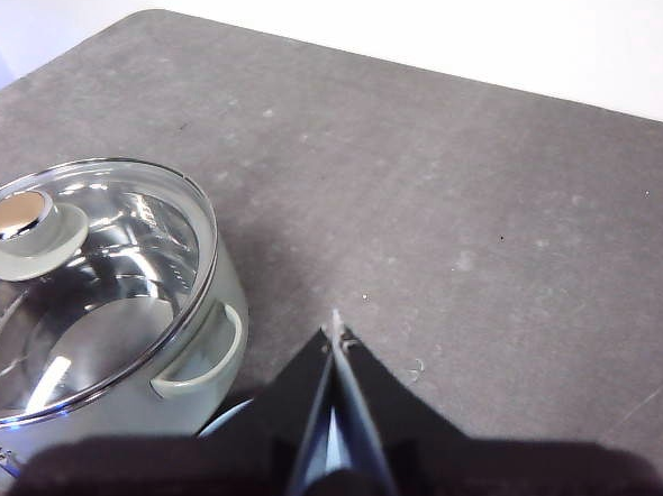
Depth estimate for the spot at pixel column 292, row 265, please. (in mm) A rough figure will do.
541 mm.
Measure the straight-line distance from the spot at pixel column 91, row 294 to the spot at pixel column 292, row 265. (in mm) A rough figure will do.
198 mm.
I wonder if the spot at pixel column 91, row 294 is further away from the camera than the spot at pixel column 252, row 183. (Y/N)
N.
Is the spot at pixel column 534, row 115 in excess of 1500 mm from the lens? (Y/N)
N.
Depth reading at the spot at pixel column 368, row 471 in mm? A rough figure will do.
86 mm.
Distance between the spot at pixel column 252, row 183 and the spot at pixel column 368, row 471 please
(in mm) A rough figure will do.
565 mm.
